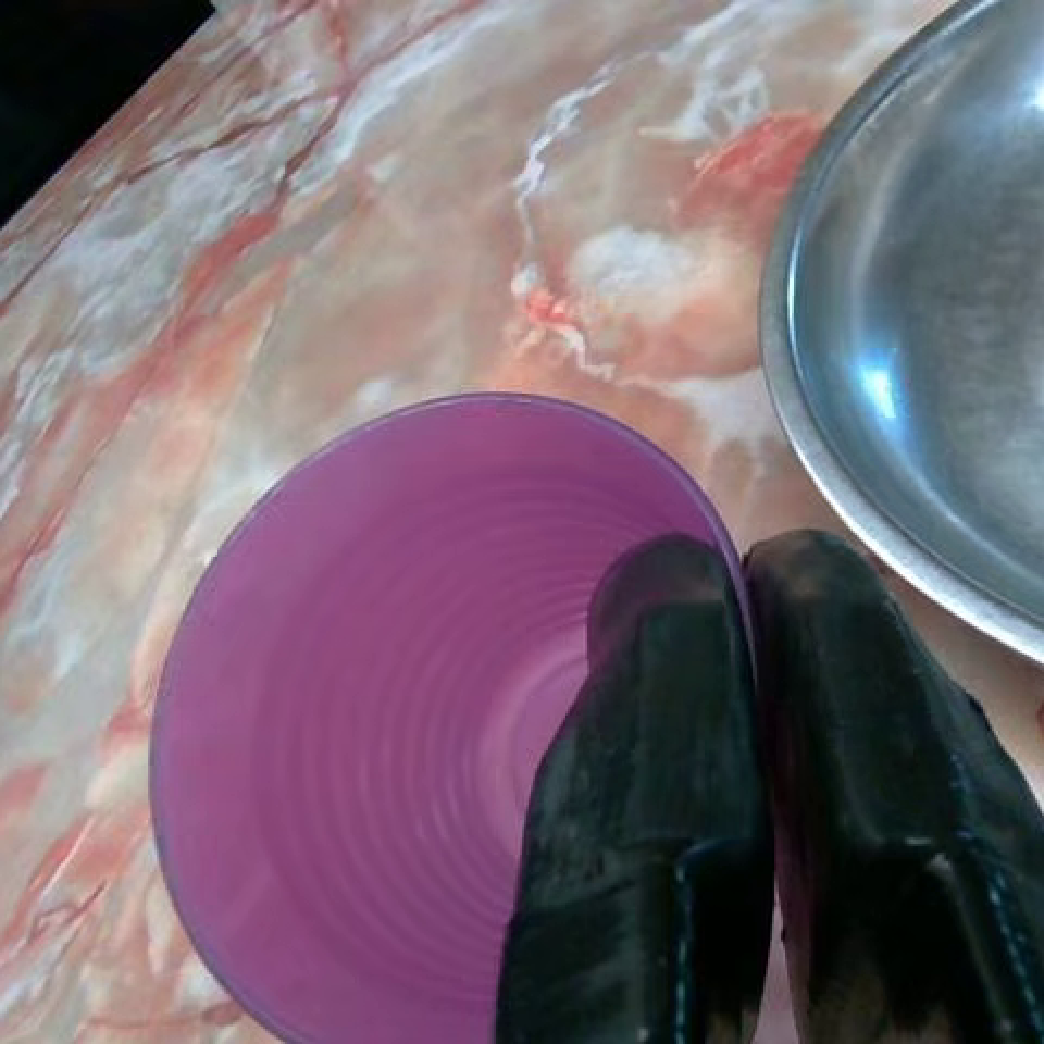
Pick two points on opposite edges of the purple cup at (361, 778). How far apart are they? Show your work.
Actual size: about 8.6 cm
Edge pixels: (243, 1005), (559, 400)
Apparent size = sqrt((559 - 243)^2 + (1005 - 400)^2) = 683 px
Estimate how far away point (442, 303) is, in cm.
30.4
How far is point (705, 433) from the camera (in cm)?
21.8
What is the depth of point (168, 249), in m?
0.45
